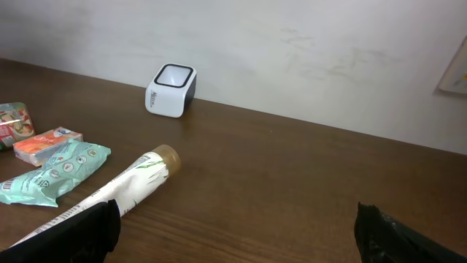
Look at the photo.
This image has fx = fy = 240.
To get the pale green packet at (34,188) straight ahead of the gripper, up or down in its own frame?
The gripper should go down.
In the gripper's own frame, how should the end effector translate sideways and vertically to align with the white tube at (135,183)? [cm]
You'd move 11.8 cm left and 10.6 cm down.
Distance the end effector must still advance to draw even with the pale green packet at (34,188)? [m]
Around 0.119 m forward.
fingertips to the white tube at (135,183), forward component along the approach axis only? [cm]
The white tube at (135,183) is 16.2 cm ahead.
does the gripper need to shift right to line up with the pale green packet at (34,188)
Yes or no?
no
